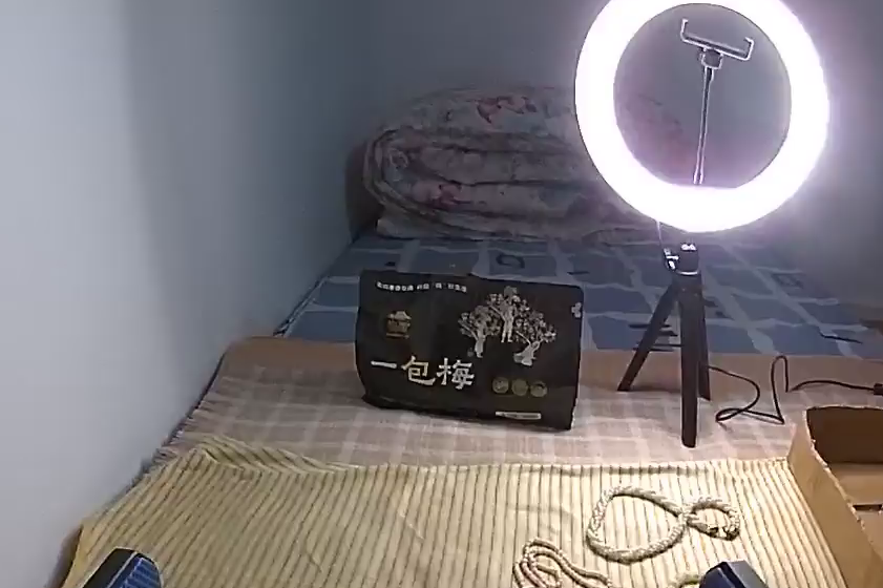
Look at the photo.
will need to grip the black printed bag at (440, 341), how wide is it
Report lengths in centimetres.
About 14.5 centimetres, judging by the image.

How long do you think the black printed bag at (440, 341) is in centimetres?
Around 23.6 centimetres, longest side.

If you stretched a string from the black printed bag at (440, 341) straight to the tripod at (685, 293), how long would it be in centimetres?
My estimate is 26.2 centimetres.

